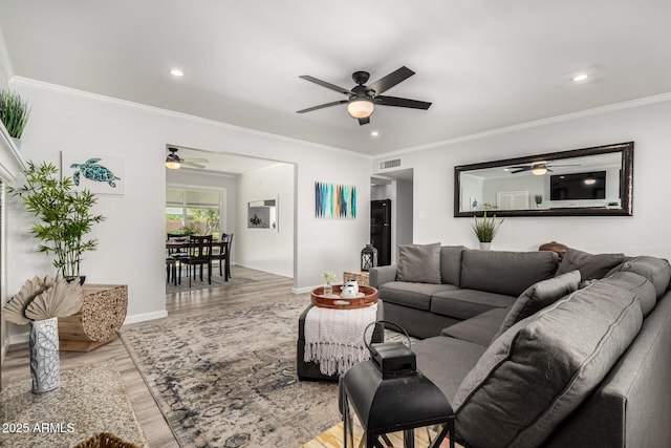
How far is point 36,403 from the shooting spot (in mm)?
2021

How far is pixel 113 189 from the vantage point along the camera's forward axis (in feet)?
12.1

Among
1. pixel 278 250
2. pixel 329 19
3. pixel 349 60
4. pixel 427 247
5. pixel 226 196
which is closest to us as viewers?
pixel 329 19

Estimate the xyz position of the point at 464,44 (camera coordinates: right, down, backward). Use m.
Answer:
(1.01, -1.40, -2.51)

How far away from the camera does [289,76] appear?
3033mm

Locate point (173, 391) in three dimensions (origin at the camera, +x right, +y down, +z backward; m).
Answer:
(-1.13, 1.17, -2.23)

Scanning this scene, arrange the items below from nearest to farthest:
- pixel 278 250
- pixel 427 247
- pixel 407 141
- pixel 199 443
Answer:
pixel 199 443 → pixel 427 247 → pixel 407 141 → pixel 278 250

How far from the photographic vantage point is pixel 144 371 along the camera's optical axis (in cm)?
253

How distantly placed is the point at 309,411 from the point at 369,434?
63.4 inches

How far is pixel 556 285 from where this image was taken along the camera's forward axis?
1467 mm

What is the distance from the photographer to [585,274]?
110 inches

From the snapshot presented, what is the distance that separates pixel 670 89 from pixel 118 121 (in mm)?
6047

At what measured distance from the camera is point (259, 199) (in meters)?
8.18

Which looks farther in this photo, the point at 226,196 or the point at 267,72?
the point at 226,196

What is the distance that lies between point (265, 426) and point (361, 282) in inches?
114

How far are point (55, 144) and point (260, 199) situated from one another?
4.87 metres

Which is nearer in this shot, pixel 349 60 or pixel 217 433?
pixel 217 433

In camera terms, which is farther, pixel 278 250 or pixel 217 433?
pixel 278 250

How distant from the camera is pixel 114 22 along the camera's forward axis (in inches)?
89.2

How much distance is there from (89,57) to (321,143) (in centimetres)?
341

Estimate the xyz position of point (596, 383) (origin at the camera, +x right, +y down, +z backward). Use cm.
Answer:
(62, 38, -76)

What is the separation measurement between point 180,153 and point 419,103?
17.9ft

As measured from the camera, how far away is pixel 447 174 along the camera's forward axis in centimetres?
541
